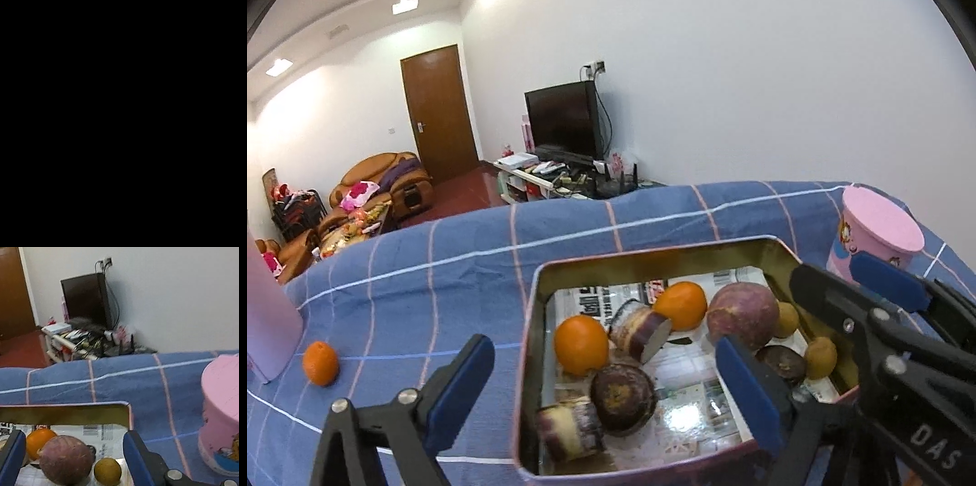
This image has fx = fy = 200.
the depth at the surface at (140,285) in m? 1.283 metres.
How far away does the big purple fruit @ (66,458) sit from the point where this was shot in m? 0.148 metres.
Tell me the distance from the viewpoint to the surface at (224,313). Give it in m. 0.858 metres.
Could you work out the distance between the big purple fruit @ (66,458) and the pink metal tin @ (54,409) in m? 0.082 metres.
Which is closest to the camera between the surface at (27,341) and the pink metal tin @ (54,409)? The pink metal tin @ (54,409).
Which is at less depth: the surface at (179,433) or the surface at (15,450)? The surface at (15,450).
